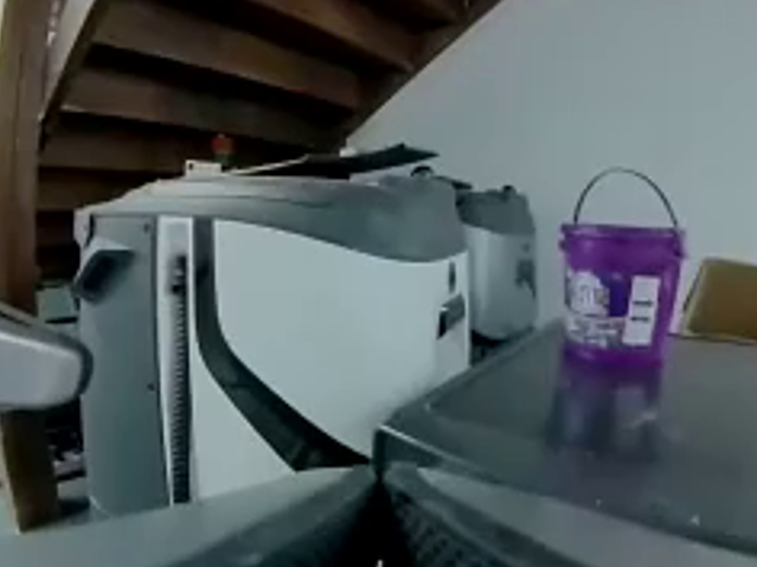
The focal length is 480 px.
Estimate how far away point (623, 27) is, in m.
1.51
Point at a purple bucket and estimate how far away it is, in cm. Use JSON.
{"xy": [617, 267], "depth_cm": 54.8}
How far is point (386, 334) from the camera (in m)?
0.65
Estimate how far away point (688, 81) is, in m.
1.43
